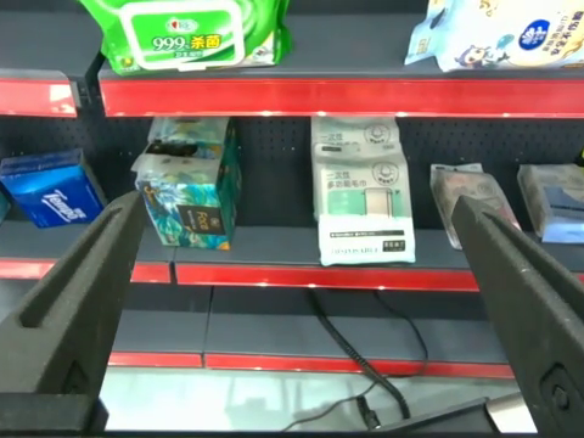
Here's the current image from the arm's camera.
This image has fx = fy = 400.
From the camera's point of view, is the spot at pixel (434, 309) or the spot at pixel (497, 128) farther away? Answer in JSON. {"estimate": "spot at pixel (434, 309)"}
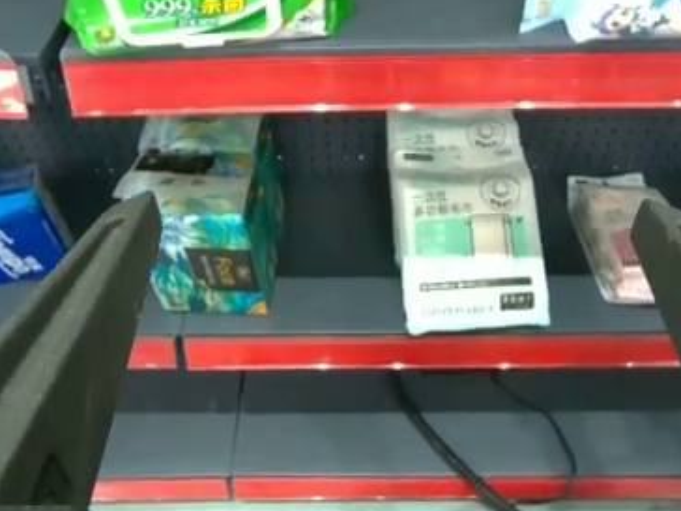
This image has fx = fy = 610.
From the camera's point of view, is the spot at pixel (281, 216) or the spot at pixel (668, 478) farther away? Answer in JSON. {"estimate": "spot at pixel (668, 478)"}
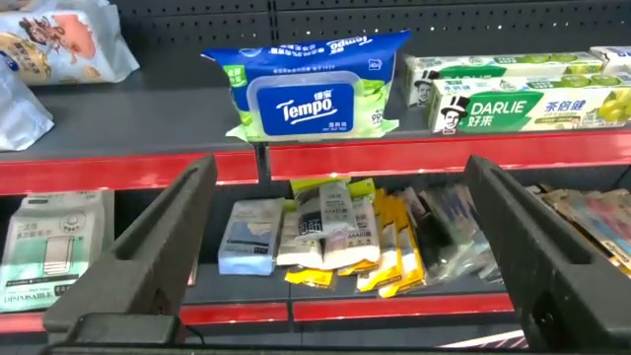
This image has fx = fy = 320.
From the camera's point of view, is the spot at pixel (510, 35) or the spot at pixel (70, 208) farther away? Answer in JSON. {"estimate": "spot at pixel (70, 208)"}
